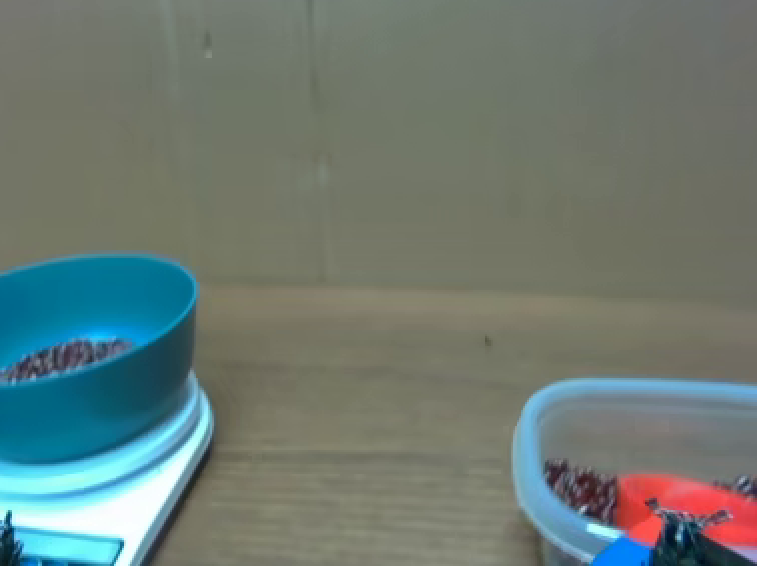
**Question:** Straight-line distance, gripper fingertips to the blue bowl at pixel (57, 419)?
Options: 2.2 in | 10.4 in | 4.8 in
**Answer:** 10.4 in

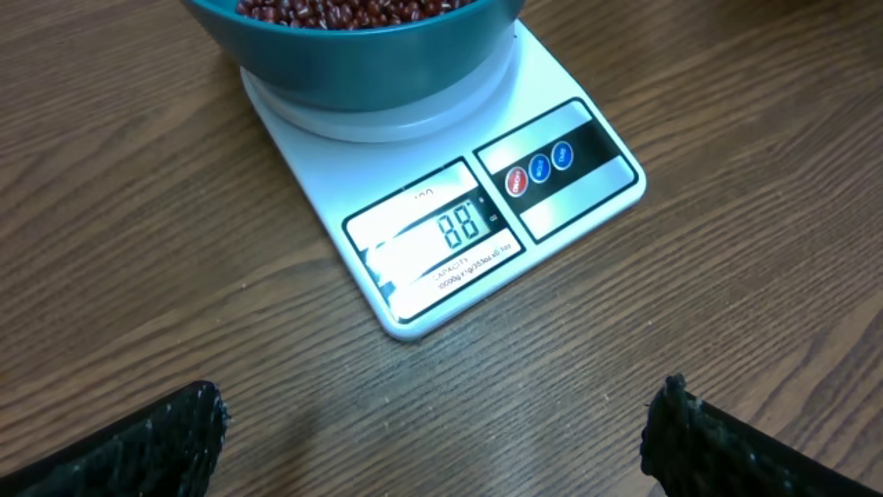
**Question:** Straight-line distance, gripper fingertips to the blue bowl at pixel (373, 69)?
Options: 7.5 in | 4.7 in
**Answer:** 4.7 in

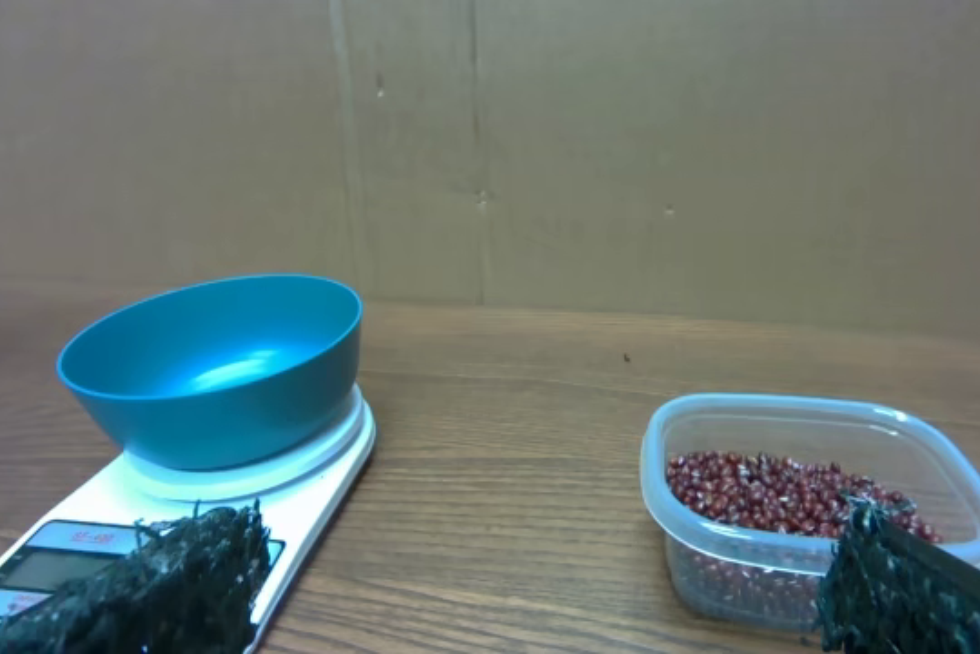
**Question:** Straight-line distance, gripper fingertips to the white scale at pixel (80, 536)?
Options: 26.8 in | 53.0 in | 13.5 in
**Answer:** 13.5 in

